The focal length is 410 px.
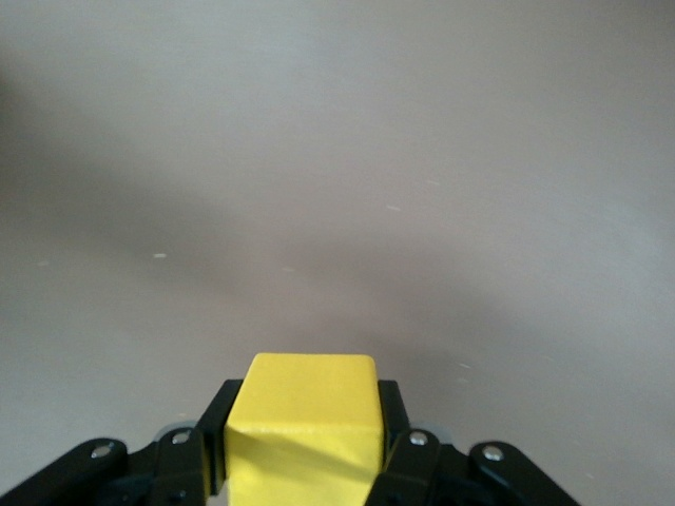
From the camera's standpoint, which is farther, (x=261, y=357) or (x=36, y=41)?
(x=36, y=41)

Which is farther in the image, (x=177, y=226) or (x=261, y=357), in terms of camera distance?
(x=177, y=226)

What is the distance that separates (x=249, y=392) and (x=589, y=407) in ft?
1.059

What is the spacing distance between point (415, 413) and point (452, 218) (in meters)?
0.171

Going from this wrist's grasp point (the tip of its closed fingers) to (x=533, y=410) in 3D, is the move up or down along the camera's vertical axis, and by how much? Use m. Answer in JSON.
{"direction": "down", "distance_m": 0.073}

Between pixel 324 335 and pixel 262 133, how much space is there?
0.168 m

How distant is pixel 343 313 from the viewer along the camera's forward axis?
0.334 metres

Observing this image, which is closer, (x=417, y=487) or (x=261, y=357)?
(x=417, y=487)

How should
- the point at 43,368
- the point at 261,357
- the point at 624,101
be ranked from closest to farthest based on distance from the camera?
the point at 261,357 < the point at 624,101 < the point at 43,368

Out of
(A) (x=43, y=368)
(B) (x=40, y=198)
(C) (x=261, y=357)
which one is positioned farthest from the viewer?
(A) (x=43, y=368)

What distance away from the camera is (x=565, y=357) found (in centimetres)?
33.1

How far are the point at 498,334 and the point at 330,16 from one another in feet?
0.894

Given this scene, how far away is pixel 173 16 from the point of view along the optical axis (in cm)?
29.0

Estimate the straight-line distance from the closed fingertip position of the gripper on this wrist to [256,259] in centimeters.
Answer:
18.2

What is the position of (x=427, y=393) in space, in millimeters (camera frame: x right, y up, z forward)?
(74, -118, 346)

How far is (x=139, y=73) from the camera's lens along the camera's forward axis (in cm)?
30.1

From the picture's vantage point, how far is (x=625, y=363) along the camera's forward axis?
1.079 feet

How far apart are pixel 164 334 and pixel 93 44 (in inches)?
9.10

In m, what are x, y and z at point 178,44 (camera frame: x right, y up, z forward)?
(-0.118, 0.153, 0.295)

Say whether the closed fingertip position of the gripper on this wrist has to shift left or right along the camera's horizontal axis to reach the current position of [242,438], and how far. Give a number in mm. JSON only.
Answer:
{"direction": "left", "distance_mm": 19}

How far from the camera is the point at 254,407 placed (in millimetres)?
132

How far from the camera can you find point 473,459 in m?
0.110

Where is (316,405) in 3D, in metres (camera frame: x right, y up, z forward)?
(-0.008, -0.050, 0.134)

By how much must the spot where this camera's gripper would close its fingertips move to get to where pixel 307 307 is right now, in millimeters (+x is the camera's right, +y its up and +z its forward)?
(-16, 17, 171)

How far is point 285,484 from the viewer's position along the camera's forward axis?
12.7 centimetres

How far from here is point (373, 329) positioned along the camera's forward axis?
335 millimetres

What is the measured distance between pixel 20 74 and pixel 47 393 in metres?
0.272
